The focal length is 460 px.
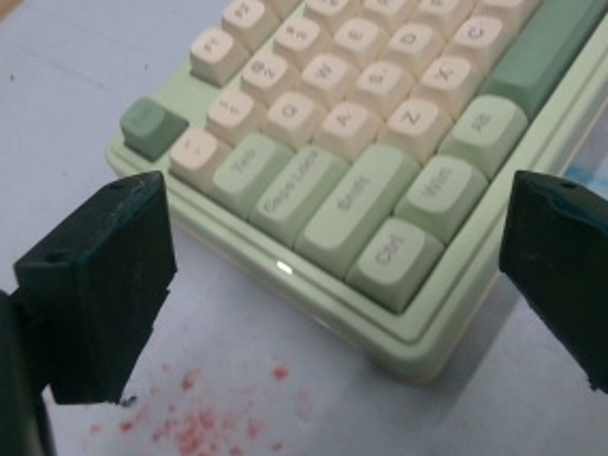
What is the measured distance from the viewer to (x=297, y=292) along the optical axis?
5.17 inches

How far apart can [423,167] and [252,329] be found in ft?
0.25

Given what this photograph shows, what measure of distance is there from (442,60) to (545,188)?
71 mm

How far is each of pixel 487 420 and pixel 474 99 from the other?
92 mm

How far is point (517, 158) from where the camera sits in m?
0.13

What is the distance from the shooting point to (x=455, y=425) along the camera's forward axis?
0.398 feet

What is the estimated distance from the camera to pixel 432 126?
0.439 ft

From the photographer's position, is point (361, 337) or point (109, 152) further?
point (109, 152)

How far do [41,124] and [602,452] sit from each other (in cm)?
28.2

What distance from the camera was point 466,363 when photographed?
128 millimetres

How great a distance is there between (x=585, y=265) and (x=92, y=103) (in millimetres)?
246

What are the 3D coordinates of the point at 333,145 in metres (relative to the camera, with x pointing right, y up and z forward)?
(0.009, 0.025, 0.143)

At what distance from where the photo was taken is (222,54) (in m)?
0.17

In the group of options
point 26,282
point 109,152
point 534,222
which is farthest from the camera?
point 109,152

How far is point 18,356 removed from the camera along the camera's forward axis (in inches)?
2.42

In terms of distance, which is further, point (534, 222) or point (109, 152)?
point (109, 152)

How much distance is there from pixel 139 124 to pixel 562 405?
156 mm

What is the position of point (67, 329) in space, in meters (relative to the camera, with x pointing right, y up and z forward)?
(-0.037, -0.016, 0.073)

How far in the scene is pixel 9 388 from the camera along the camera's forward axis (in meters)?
0.06

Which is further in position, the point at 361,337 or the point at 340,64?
the point at 340,64

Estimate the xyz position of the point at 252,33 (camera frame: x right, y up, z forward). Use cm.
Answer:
(-1.9, 7.4, 17.4)

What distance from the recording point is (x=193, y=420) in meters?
0.14

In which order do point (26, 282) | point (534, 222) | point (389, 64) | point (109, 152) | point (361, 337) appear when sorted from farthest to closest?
point (109, 152) → point (389, 64) → point (361, 337) → point (534, 222) → point (26, 282)
